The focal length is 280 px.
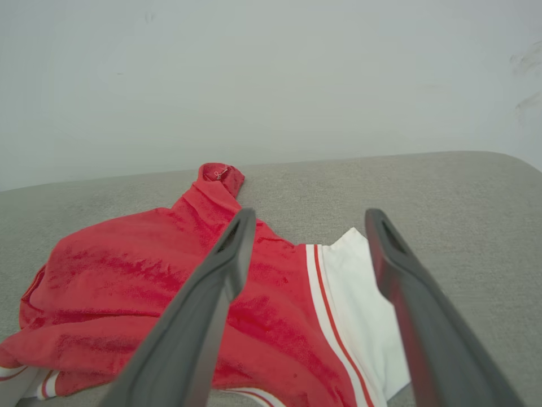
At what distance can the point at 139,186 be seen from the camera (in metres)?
0.496

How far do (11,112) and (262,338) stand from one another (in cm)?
83.3

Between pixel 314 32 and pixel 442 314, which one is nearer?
pixel 442 314

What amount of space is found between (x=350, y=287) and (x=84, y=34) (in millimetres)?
682

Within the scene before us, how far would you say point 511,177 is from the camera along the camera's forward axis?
35.1 cm

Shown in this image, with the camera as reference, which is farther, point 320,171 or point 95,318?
point 320,171

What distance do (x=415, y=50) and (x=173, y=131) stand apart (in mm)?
543

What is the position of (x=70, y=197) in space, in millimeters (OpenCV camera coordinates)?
(-340, -10, 506)

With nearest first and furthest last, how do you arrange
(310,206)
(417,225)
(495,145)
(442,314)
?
1. (442,314)
2. (417,225)
3. (310,206)
4. (495,145)

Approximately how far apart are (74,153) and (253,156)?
0.453 metres

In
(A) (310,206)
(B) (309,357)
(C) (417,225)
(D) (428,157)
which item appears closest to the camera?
(B) (309,357)

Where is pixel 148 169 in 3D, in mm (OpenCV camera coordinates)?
(-305, -85, 733)

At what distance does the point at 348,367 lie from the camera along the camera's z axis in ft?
0.642

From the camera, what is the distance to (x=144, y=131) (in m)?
0.673

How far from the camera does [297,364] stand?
19.0cm

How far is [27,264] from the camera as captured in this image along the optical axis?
0.364 meters

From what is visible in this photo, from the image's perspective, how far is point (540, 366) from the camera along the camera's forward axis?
0.562 feet

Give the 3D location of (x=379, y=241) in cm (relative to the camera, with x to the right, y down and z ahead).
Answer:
(3.6, 1.3, 8.8)

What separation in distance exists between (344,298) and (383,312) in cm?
3.5

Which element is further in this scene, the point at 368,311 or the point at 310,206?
the point at 310,206

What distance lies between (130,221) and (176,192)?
0.153 meters

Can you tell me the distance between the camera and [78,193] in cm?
51.7

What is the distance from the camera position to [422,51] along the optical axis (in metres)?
0.489
